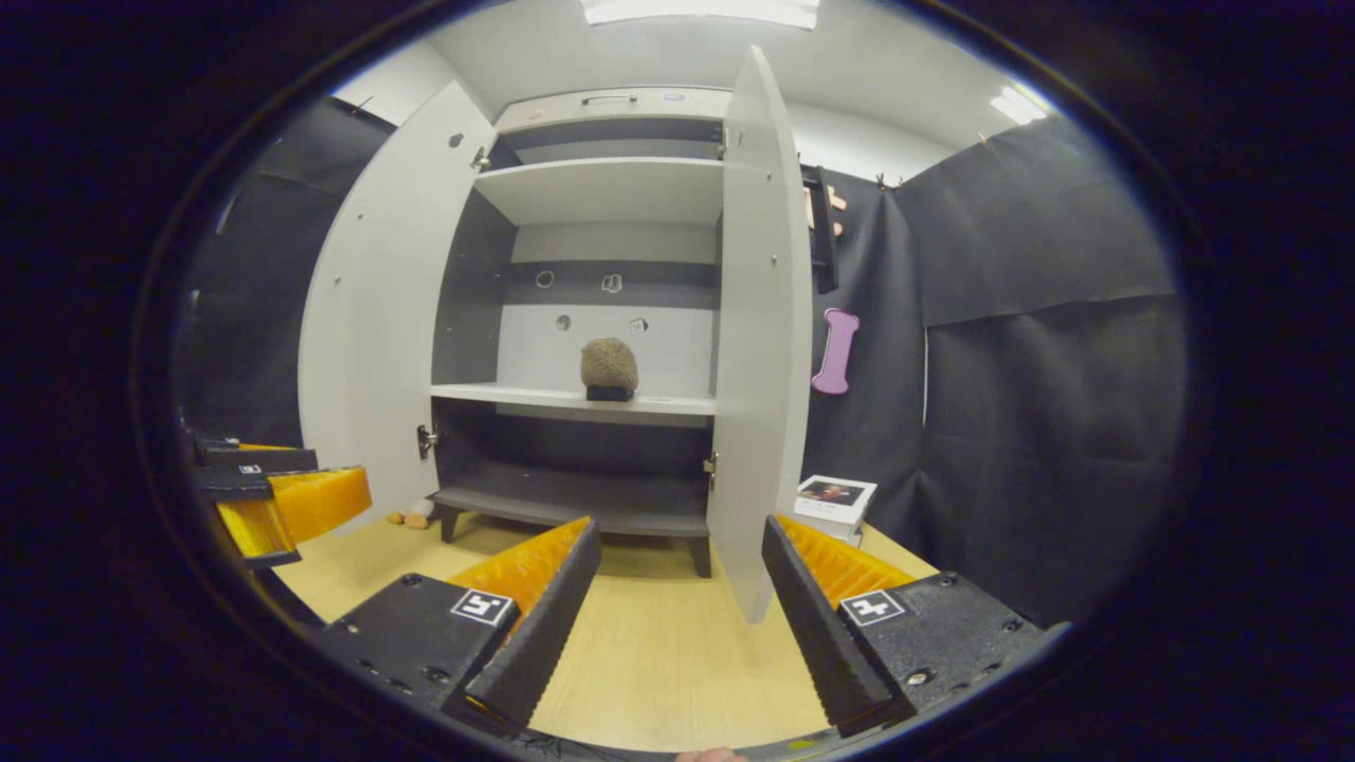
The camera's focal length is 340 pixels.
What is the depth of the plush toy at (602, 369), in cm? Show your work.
Actual size ≈ 7.0 cm
Endpoints: (581, 369), (636, 369)
Apparent size = 636 - 581 = 55 px
Depth = focal length * actual size / apparent size = 340 * 7.0 / 55 = 43.3 cm
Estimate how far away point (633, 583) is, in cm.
45.4
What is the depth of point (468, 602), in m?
0.060
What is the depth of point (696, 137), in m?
0.517
